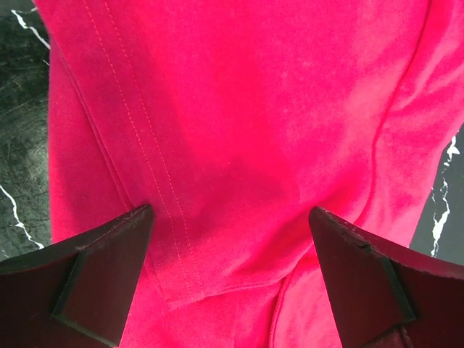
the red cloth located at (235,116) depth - 14.5 cm.
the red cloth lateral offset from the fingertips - Right: 0.3 cm.
